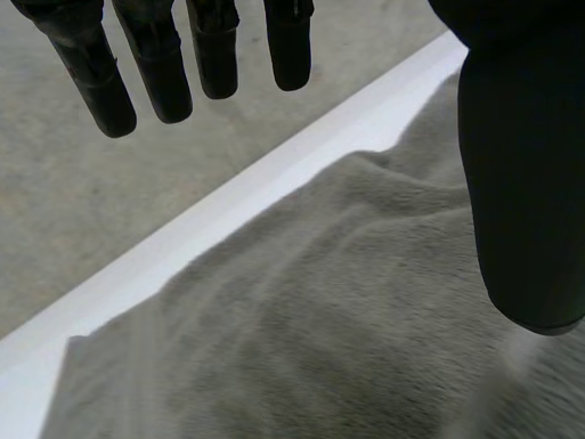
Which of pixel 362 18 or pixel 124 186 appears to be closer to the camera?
pixel 124 186

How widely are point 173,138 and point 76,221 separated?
0.190 meters

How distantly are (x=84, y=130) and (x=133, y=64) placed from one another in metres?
0.119

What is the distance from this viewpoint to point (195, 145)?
72.0 cm

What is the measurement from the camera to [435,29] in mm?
911

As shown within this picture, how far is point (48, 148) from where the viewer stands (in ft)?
2.054

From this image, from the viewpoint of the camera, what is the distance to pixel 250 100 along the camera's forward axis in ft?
2.471

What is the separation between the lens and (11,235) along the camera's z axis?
2.027ft

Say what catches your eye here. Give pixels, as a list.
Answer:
- towel (308, 355)

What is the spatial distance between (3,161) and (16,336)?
239 millimetres

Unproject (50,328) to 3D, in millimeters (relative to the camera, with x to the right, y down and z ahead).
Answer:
(-310, 141, 572)

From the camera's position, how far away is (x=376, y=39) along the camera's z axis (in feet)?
2.795

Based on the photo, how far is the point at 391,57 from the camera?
871mm

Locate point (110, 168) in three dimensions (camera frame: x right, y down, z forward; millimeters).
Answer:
(-270, -76, 666)

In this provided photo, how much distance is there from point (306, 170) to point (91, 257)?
1.128 ft

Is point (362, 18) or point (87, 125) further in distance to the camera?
point (362, 18)

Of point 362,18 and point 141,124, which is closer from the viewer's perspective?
point 141,124

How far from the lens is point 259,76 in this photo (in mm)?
755
